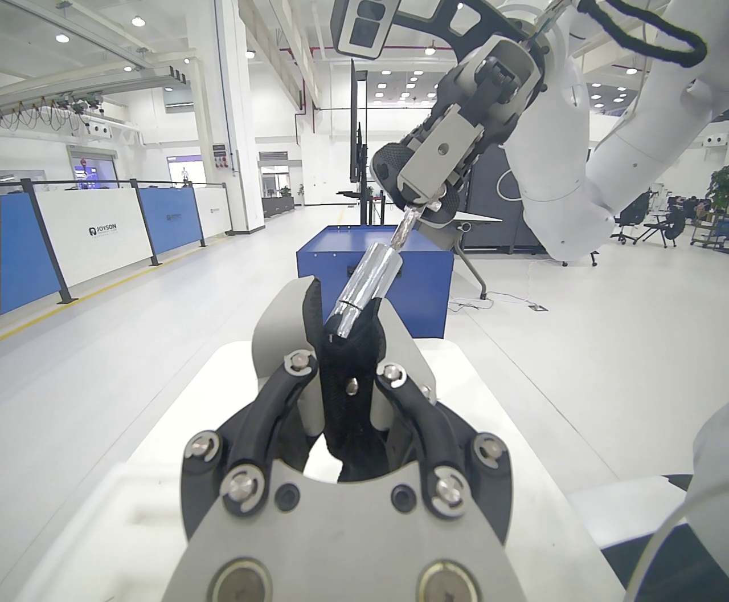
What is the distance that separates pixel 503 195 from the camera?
4.019 m

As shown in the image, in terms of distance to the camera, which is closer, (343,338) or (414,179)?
(343,338)

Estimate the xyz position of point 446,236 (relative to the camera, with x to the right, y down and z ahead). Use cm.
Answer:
(92.3, -65.3, 254.7)

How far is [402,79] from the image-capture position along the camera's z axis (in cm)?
585.6

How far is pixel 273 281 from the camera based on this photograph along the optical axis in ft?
10.207

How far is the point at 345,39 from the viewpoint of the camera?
175 mm

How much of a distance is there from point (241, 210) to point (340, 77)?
4082 millimetres

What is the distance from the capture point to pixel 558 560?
0.258 m

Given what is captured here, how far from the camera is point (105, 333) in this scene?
1991mm

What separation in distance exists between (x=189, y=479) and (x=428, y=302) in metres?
0.712

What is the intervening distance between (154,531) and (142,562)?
31 mm

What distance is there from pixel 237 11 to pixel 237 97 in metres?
1.296

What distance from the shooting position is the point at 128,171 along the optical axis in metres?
5.391

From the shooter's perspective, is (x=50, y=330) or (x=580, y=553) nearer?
(x=580, y=553)

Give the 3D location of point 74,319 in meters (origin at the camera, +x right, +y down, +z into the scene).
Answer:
(-2.389, 0.119, 2.236)

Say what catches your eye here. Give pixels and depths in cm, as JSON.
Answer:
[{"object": "blue box", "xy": [414, 296], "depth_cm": 72.3}, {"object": "chrome cylinder", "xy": [365, 285], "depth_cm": 12.7}]

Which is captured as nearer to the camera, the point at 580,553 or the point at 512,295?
the point at 580,553

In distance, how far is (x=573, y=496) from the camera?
58.8cm
